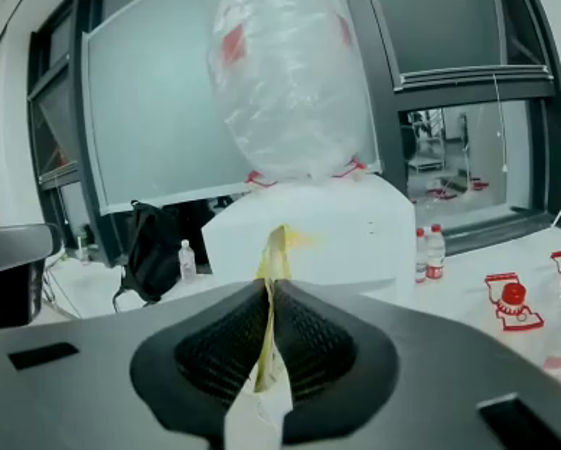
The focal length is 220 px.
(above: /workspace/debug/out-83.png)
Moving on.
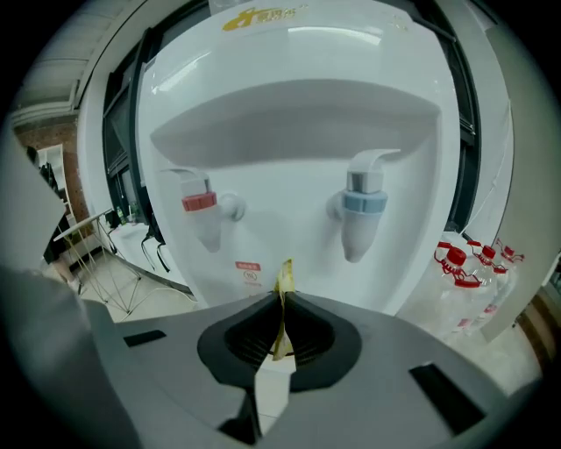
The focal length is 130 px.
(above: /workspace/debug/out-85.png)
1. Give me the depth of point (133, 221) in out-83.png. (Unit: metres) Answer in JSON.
{"estimate_m": 1.000}
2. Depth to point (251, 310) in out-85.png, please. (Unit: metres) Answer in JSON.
{"estimate_m": 0.078}
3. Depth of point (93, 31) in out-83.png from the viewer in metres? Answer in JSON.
{"estimate_m": 0.828}
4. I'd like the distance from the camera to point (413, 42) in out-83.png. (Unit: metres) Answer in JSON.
{"estimate_m": 0.657}
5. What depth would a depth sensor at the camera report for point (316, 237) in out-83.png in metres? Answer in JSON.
{"estimate_m": 0.310}
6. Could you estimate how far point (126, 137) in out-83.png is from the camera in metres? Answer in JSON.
{"estimate_m": 1.065}
